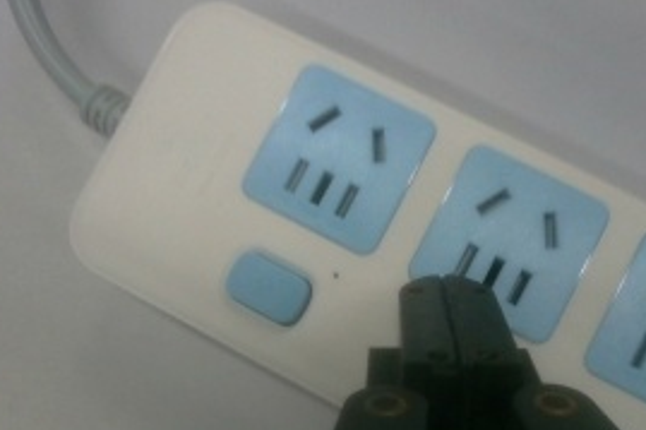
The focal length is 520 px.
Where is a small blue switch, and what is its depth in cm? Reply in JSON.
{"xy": [267, 287], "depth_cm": 11.4}
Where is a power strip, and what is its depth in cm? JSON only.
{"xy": [296, 188], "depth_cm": 11.6}
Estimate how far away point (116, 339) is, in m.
0.14
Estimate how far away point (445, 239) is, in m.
0.11
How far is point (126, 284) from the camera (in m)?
0.12
